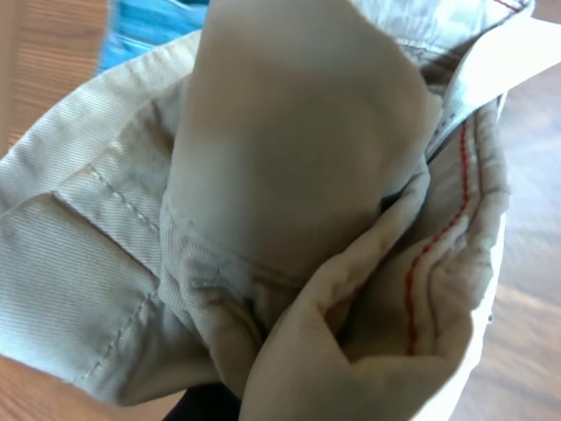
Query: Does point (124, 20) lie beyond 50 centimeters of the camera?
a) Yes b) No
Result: b) No
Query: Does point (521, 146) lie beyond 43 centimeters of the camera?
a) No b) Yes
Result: a) No
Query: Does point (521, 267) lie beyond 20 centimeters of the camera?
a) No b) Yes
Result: b) Yes
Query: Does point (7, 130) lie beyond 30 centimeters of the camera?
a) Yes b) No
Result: a) Yes
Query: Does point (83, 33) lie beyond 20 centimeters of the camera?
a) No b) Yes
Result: b) Yes
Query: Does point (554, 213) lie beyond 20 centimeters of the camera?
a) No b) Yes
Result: b) Yes
